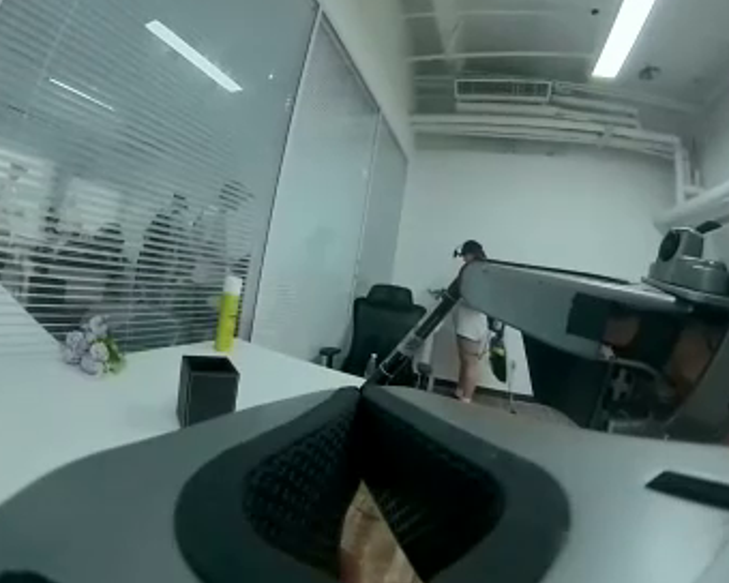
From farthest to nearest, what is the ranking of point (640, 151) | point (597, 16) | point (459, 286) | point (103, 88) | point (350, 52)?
point (640, 151) → point (597, 16) → point (350, 52) → point (103, 88) → point (459, 286)

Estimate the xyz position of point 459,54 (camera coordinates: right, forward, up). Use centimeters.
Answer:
(87.5, 232.6, 205.0)

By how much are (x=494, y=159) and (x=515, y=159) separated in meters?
0.238

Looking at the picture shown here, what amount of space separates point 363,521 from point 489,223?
2858 mm

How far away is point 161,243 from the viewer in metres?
0.812

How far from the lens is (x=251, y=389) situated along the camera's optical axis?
0.769 meters

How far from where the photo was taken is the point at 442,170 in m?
3.337

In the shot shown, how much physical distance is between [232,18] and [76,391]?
115.0 cm

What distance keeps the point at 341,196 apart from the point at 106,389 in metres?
1.571

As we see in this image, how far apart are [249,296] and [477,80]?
9.007 feet

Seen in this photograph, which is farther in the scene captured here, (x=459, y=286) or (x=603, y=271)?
(x=603, y=271)

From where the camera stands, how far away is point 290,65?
3.707ft

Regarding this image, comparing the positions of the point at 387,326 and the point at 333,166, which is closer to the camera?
the point at 333,166

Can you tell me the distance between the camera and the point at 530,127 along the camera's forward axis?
271.6 cm

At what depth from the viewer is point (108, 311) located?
0.695 metres

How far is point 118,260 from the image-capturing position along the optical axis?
2.282 feet

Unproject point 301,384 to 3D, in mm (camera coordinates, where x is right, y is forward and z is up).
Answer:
(-171, 879, -259)

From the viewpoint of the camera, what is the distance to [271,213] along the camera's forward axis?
4.121 feet

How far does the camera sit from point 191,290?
956mm

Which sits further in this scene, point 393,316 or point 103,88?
point 393,316

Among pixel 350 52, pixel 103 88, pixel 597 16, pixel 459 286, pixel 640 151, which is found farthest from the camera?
pixel 640 151

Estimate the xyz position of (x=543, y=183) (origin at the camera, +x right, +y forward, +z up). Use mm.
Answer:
(1932, 3097, 1102)

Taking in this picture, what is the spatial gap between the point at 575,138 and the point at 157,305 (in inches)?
141.77
